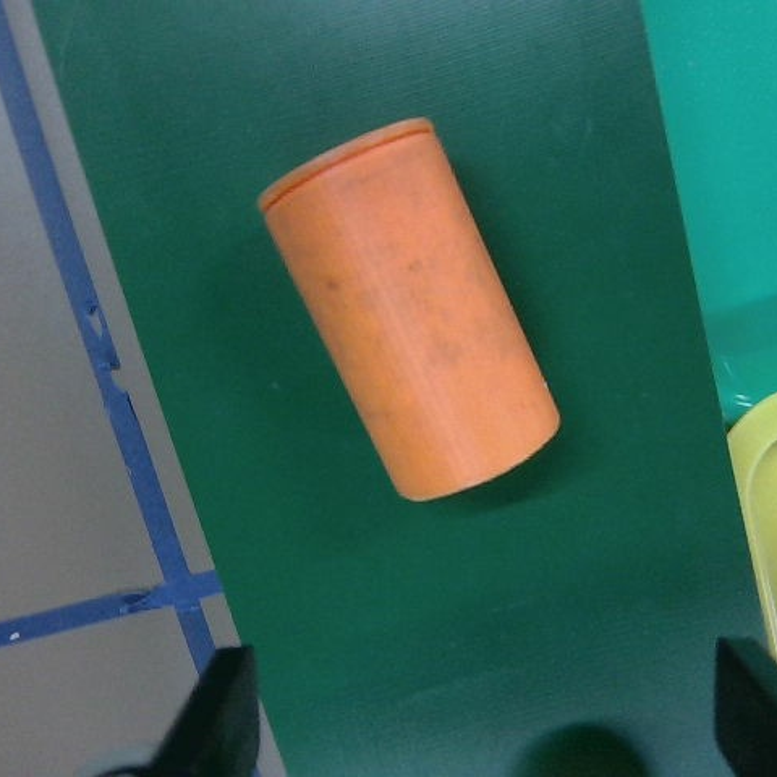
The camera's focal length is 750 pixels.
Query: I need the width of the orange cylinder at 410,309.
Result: 1.8 in
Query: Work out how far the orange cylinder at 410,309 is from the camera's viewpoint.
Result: 6.6 in
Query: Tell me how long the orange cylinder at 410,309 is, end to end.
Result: 3.3 in
